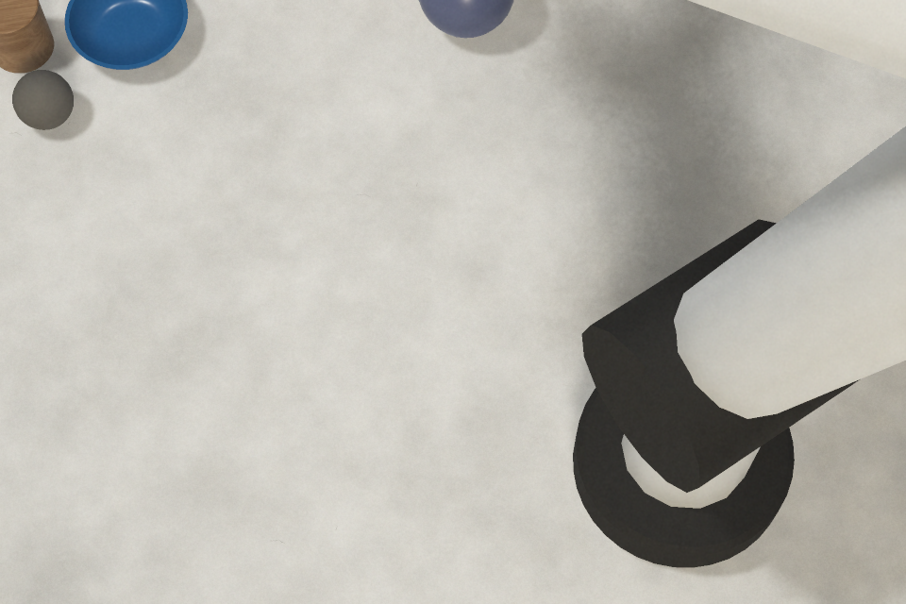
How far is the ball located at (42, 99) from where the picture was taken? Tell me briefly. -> Close to 1068 mm.
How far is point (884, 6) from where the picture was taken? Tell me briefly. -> Close to 429 mm.
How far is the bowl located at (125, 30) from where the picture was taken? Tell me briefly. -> Close to 1129 mm.
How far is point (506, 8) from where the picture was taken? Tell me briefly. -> Close to 1098 mm.
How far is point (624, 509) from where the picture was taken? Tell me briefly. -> Close to 957 mm.
